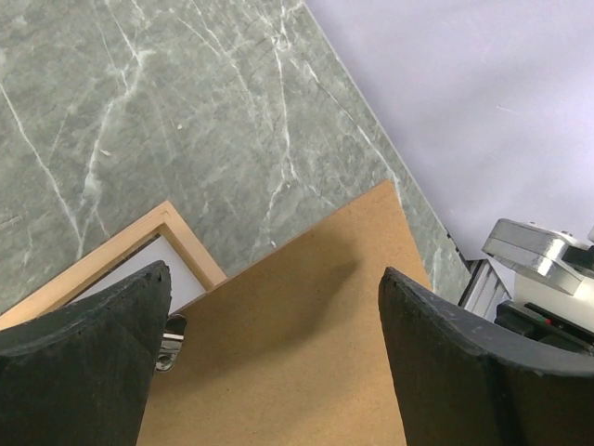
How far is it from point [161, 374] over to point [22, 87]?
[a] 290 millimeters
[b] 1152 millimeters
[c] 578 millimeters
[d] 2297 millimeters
[a] 290 millimeters
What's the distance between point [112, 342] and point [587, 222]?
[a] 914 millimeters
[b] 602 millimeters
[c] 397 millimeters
[b] 602 millimeters
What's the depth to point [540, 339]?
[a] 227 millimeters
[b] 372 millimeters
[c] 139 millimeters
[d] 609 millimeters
[a] 227 millimeters
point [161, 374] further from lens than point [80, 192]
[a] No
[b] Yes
[a] No
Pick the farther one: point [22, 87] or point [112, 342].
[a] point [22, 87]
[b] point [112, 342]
[a] point [22, 87]
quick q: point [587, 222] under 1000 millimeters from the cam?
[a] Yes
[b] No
[a] Yes
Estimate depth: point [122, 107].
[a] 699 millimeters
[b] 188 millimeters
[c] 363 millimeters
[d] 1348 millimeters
[c] 363 millimeters
